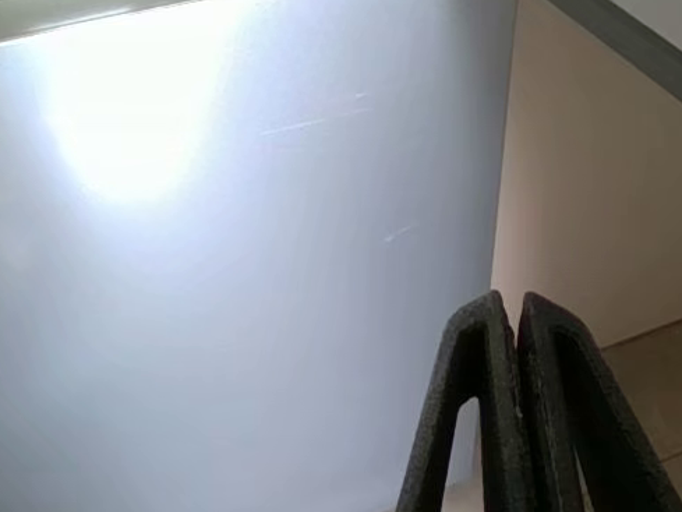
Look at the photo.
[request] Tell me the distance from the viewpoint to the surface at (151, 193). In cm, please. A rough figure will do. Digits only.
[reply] 75
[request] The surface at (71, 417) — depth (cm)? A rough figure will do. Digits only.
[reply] 86
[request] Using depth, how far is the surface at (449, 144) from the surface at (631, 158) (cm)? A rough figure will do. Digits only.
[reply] 33
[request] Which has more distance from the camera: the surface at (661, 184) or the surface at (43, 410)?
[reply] surface at (661, 184)
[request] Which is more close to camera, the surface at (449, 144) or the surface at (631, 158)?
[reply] surface at (449, 144)
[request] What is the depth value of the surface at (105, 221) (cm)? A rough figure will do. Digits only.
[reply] 75
